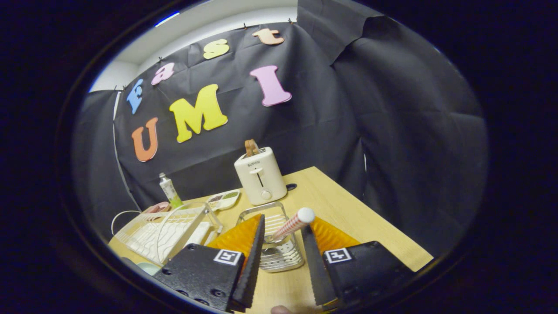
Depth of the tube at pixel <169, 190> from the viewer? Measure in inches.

17 in

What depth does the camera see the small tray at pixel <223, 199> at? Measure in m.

0.48 m

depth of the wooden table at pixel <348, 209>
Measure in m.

0.25 m

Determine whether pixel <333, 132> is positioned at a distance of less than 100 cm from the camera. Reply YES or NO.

YES

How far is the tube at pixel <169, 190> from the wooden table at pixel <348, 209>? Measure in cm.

64 cm

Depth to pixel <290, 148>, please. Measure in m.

0.69 m

